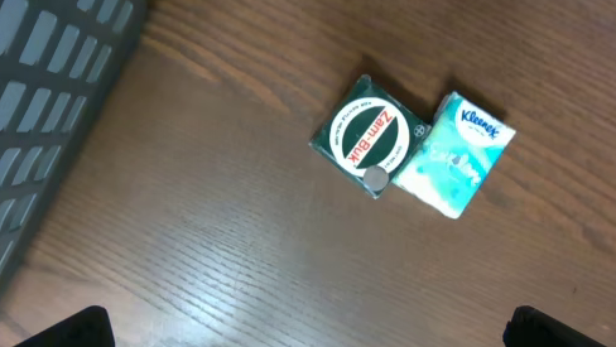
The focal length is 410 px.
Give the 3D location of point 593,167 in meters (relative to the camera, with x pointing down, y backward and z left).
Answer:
(-0.005, -0.310, -0.217)

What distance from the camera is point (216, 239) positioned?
31.4 centimetres

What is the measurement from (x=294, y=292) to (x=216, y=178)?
106mm

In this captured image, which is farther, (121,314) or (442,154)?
(121,314)

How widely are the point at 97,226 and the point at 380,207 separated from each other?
0.219m

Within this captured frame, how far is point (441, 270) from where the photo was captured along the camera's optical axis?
1.028 ft

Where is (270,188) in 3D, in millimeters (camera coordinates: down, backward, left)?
(12, -313, 28)

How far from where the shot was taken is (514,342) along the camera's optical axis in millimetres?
89

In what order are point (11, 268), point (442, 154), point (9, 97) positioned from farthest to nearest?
point (11, 268) > point (442, 154) > point (9, 97)

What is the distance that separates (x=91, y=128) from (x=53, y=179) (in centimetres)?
4.8

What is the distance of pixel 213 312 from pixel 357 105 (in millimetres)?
192

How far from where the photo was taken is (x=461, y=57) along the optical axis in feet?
1.014

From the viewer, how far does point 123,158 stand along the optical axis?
313 mm

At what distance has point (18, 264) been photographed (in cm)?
31.4

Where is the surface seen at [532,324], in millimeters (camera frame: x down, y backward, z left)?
(31, -83, -46)

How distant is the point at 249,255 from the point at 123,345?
4.91 inches

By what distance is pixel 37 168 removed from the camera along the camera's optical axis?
25.3cm

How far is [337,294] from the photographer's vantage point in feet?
1.032

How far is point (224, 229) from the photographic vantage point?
314mm

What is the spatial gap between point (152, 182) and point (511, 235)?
27.9 cm

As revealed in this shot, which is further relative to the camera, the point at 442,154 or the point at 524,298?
the point at 524,298

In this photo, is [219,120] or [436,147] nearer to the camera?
[436,147]

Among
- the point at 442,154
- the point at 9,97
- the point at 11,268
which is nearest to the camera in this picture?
the point at 9,97
